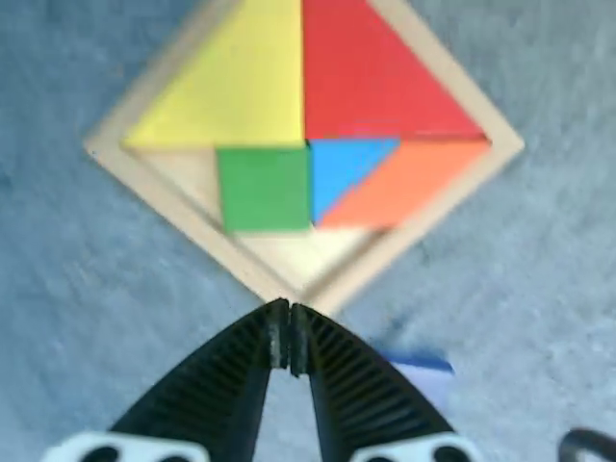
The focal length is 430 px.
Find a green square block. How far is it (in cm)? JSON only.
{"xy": [264, 180], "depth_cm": 17.0}
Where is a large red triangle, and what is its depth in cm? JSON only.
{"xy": [369, 89], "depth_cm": 15.9}
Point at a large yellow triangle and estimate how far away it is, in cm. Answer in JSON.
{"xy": [236, 95], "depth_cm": 16.0}
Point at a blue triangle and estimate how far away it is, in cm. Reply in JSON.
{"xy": [343, 163], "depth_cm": 16.8}
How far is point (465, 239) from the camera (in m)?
0.19
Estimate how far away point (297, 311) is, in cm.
11.9
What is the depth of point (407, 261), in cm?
19.2
